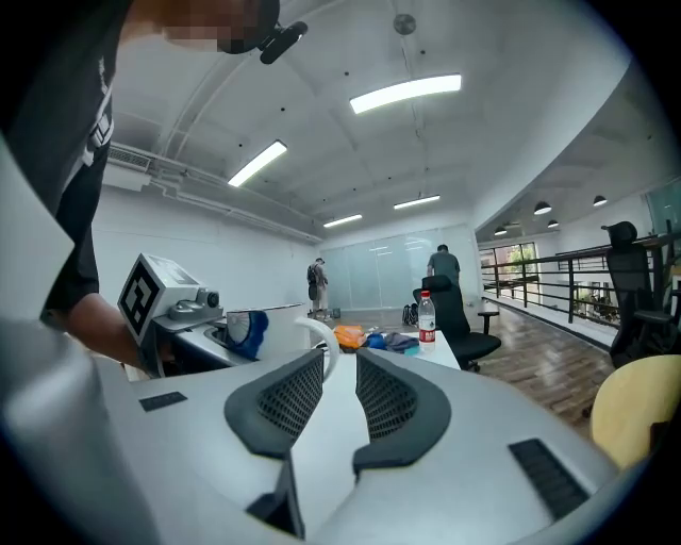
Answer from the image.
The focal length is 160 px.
- front-most of point (231, 260), point (398, 233): Point (231, 260).
- point (225, 359) camera distance: 0.09 metres.
- point (348, 212) vs point (337, 128) farther: Point (348, 212).
- range to point (320, 194): 4.75 metres.
- lens-to-point (223, 280) distance: 3.23 metres.
